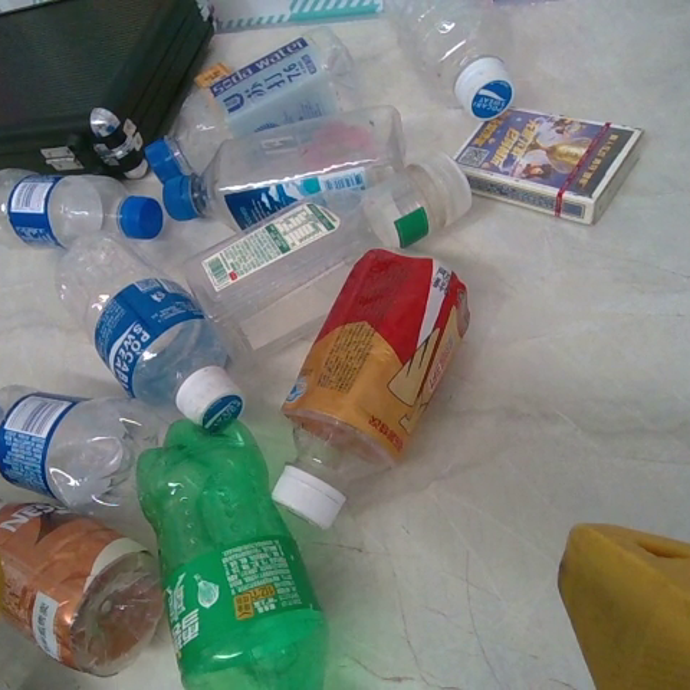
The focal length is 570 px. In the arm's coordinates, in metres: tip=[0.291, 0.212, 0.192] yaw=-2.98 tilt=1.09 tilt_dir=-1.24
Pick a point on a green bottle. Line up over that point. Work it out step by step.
Green bottle: at (246, 624)
Spot straight below the gripper: (413, 666)
Gap right in the image ≈ -0.051 m
Gap up in the image ≈ 0.010 m
Image right, in the arm's axes = (cos(yaw), sin(yaw)) = (cos(-2.98), sin(-2.98)) = (-0.987, -0.161)
Image up, in the arm's axes = (-sin(yaw), cos(yaw)) = (0.161, -0.987)
Move = gap right × image right + gap up × image up = -0.051 × (-0.987, -0.161) + 0.010 × (0.161, -0.987) = (0.052, -0.002) m
New position = tip + move = (0.291, 0.212) + (0.052, -0.002) = (0.343, 0.210) m
Length of the move = √(0.052² + (-0.002)²) = 0.052 m
Lined up to begin with (within 0.02 m)? 0.052 ≥ 0.02, so no
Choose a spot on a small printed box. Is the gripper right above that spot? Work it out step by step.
Small printed box: at (559, 166)
Spot straight below the gripper: (413, 666)
Gap right in the image ≈ 0.120 m
Gap up in the image ≈ 0.240 m
Image right, in the arm's axes = (cos(yaw), sin(yaw)) = (cos(-2.98), sin(-2.98)) = (-0.987, -0.161)
Image up, in the arm's axes = (-sin(yaw), cos(yaw)) = (0.161, -0.987)
Move = gap right × image right + gap up × image up = 0.120 × (-0.987, -0.161) + 0.240 × (0.161, -0.987) = (-0.080, -0.256) m
New position = tip + move = (0.291, 0.212) + (-0.080, -0.256) = (0.211, -0.044) m
Length of the move = √((-0.080)² + (-0.256)²) = 0.268 m
Lined up (within 0.02 m)? 0.268 ≥ 0.02, so no
